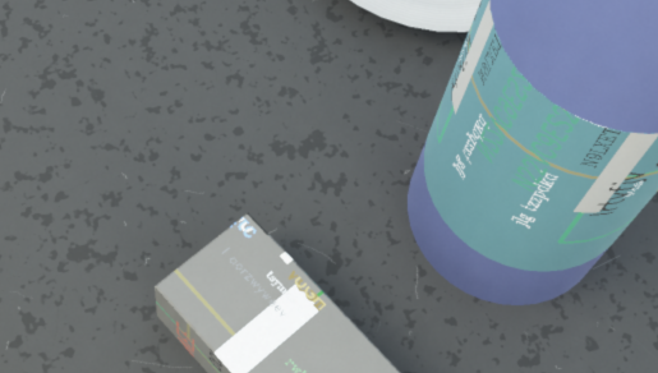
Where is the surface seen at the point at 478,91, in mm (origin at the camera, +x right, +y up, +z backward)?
(50, 32, -374)

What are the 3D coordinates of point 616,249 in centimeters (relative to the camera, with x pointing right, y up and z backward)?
(12.6, -2.8, -49.4)

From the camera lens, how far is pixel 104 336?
45.3 cm

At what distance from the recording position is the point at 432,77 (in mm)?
522

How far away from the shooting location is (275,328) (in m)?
0.425

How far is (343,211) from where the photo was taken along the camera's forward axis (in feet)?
1.601

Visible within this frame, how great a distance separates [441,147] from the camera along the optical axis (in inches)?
16.74

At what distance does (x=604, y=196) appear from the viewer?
14.91 inches

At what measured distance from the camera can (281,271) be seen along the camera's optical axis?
1.426 ft

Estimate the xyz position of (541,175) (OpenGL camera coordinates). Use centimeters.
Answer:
(7.1, 0.4, -37.5)

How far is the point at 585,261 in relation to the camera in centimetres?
44.3

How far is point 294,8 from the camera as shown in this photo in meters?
0.530
